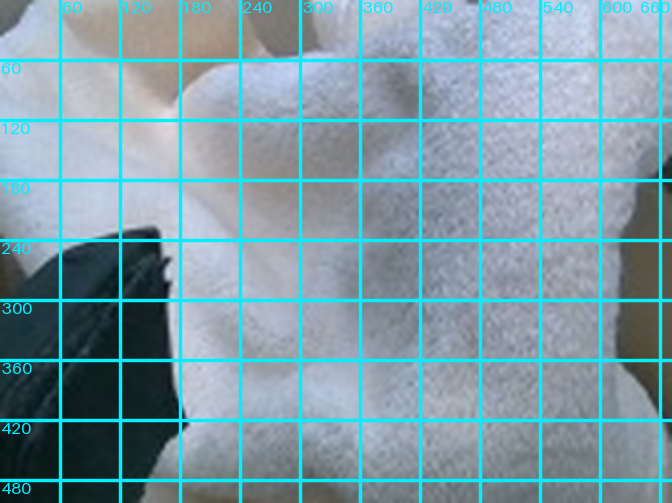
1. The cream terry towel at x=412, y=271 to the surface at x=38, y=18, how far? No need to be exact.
7 inches
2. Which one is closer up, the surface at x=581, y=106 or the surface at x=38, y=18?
The surface at x=581, y=106
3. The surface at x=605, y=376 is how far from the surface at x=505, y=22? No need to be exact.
3 inches
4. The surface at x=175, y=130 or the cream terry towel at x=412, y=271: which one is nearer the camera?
The cream terry towel at x=412, y=271
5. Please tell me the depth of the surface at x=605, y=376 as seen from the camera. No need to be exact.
6 inches
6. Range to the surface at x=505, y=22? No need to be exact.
7 inches
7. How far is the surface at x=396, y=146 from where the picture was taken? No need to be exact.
8 inches
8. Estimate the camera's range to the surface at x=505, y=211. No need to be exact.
6 inches
